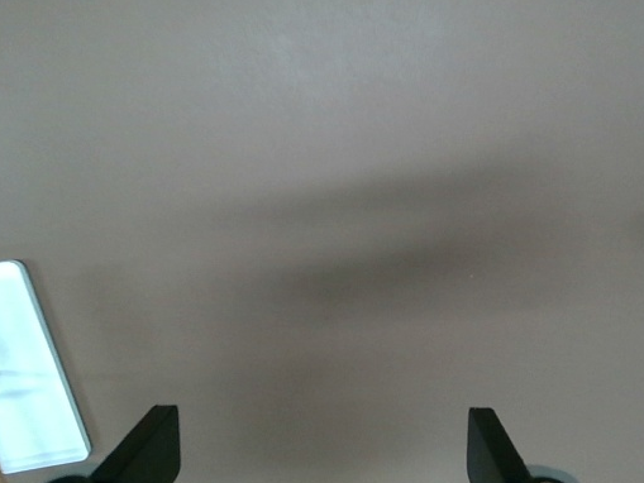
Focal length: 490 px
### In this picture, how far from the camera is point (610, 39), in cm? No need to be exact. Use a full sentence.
In camera coordinates, point (610, 39) has a depth of 43 centimetres.

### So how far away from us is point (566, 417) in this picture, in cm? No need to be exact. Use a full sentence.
The range from the camera to point (566, 417) is 54 centimetres.

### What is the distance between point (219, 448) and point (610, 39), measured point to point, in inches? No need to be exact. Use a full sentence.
A straight line from point (219, 448) to point (610, 39) would be 23 inches long.

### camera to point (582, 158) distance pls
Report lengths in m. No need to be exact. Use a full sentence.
In camera coordinates, point (582, 158) has a depth of 0.46 metres.

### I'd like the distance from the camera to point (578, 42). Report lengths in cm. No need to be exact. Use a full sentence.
Relative to the camera, point (578, 42) sits at a depth of 44 centimetres.

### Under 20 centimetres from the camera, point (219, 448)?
No

